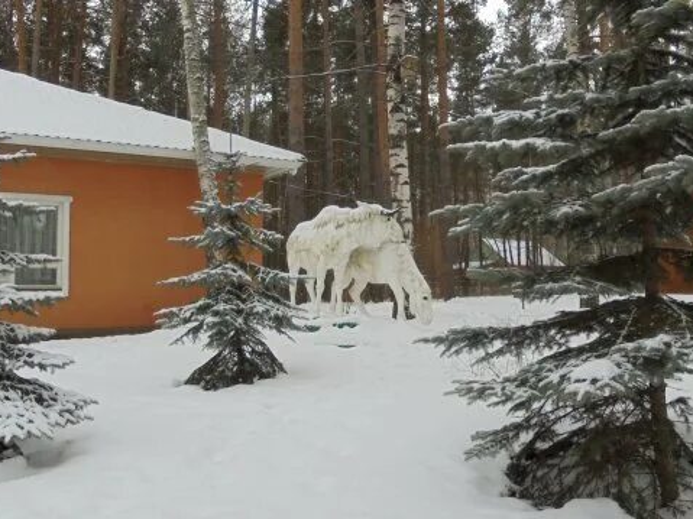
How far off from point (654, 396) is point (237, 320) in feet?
12.1

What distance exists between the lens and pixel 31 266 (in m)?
4.67

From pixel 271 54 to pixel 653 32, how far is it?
18.6 meters

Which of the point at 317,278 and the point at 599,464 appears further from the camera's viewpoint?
the point at 317,278

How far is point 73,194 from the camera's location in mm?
10871

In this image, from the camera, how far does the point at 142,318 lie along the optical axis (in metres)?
11.5

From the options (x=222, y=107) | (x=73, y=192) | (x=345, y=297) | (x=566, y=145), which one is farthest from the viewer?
(x=222, y=107)

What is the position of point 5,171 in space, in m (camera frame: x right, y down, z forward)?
(-5.15, -1.33, 10.36)

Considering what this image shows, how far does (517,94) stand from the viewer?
15.2 ft

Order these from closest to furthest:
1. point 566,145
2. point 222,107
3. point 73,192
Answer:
1. point 566,145
2. point 73,192
3. point 222,107

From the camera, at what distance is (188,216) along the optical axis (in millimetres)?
12002

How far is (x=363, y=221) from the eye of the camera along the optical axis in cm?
1040

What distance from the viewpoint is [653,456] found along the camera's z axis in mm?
4111

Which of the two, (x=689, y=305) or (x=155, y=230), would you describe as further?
(x=155, y=230)

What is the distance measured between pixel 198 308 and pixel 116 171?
5624 mm

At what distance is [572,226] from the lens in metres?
4.06

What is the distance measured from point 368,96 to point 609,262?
19.9 m

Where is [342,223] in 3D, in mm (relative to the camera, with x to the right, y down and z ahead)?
(-69, -561, 10711)

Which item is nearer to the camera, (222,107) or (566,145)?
(566,145)

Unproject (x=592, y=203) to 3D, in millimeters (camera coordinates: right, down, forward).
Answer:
(1312, -301, 3708)

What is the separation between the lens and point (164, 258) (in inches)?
462

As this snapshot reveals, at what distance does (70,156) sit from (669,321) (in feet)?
31.2

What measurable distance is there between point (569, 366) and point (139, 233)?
9.28m
